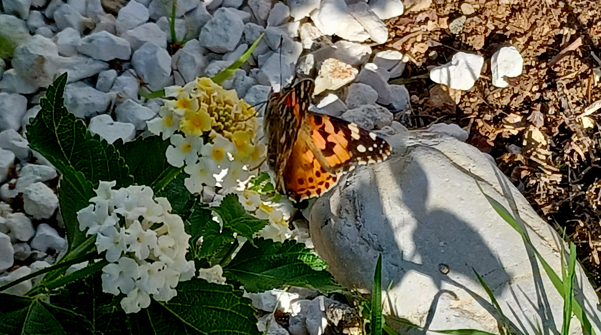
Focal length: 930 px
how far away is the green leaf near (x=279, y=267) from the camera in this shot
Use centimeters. about 28.8 centimeters
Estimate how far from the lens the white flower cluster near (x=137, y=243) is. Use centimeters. about 23.4 centimeters
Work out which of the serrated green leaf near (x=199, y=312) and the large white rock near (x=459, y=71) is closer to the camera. the serrated green leaf
